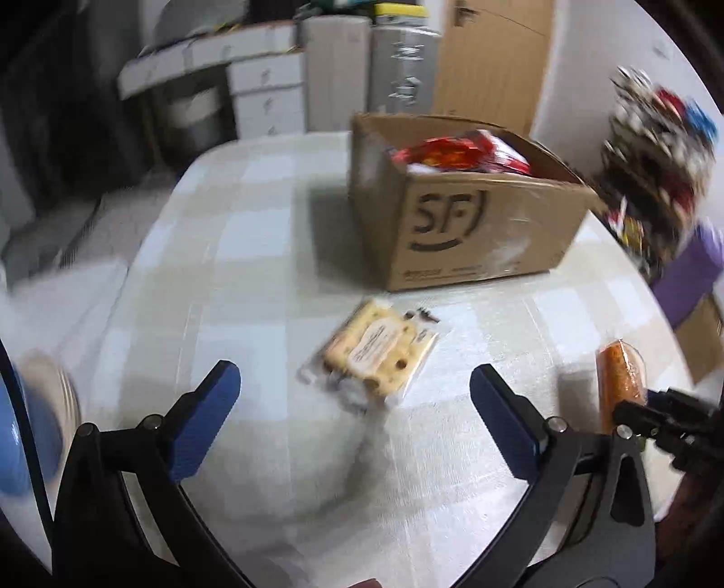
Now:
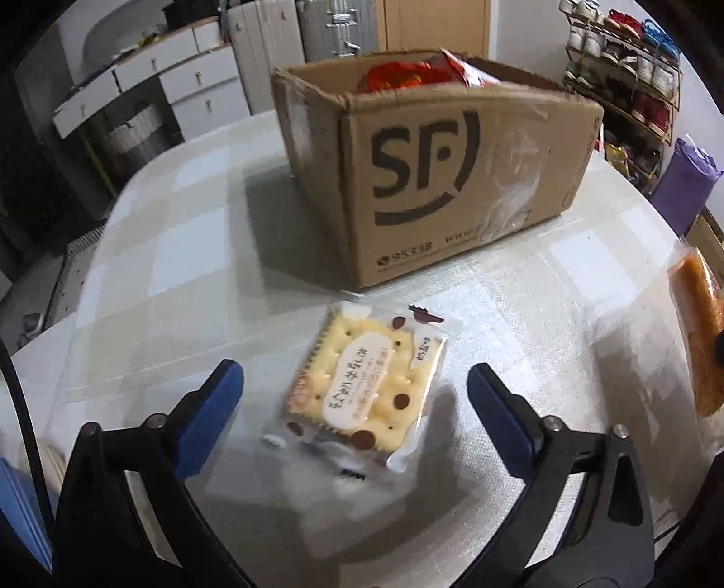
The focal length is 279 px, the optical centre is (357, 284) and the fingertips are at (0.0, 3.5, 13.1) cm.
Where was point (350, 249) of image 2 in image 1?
[389, 260]
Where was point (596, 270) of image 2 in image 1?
[567, 319]
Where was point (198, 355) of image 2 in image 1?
[256, 311]
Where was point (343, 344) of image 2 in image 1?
[370, 321]
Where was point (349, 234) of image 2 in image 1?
[391, 249]
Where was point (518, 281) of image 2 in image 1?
[500, 312]
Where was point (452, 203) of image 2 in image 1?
[459, 246]
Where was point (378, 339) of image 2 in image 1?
[394, 323]
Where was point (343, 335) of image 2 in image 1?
[371, 315]
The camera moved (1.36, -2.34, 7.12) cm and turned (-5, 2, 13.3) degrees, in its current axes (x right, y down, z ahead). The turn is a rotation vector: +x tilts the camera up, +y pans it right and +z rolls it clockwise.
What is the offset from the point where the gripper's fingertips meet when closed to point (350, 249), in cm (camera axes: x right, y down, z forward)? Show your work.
Match in image 1: (389, 260)
Lens distortion: small
With the camera's turn undone = (389, 260) rotated by (5, -2, -13.3) degrees = (370, 230)
Shift in x = 370 - 350 = 20 px
Pixels from centre = 370 - 357 = 13 px
Depth = (focal length * move right - pixels from centre * move ahead) / shift = (279 * 1.36 - 13 * 7.12) / 20 = (379.44 - 92.56) / 20 = 286.88 / 20 = 14.3 cm
Right of the camera = (x - centre x) * depth / focal length = (350 - 357) * 14.3 / 279 = -0.4 cm
Down from the camera = (y - centre y) * depth / focal length = (249 - 284) * 14.3 / 279 = -1.8 cm
Offset = (right, down, depth) - fingertips = (-0.4, -1.8, 14.3) - (0.0, 3.5, 13.1) = (-0.4, -5.3, 1.2) cm
Between the fingers? no
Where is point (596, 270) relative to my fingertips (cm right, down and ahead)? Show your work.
Match in image 1: (567, 319)
Lens distortion: too large to triangulate
Depth by eye: about 17.0 cm
Right of the camera: about 20.2 cm
Down from the camera: about -1.1 cm
Offset = (right, down, depth) - fingertips = (20.2, -1.1, 17.0) - (0.0, 3.5, 13.1) = (20.2, -4.6, 3.9) cm
Between the fingers? no
